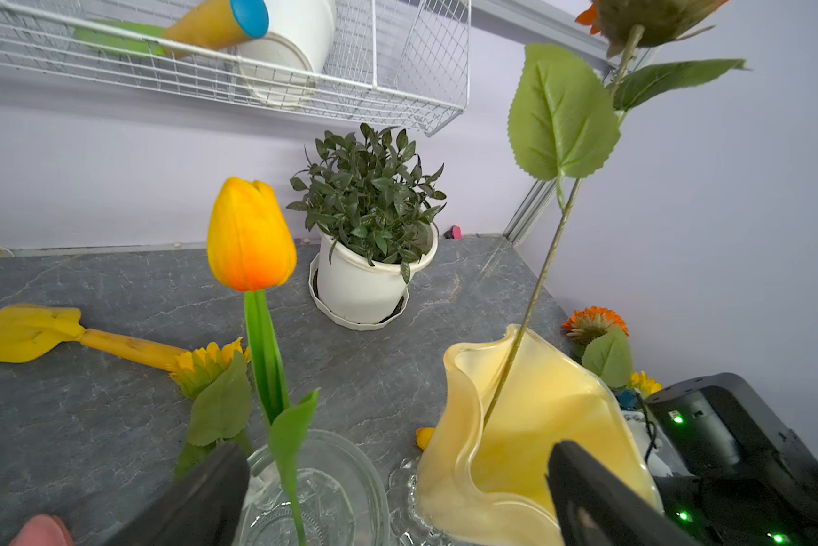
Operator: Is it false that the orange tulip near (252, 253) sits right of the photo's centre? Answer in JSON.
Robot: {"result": "yes"}
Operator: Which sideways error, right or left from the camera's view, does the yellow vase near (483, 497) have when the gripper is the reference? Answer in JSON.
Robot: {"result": "right"}
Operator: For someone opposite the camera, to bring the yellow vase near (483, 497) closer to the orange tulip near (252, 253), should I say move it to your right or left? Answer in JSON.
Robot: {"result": "right"}
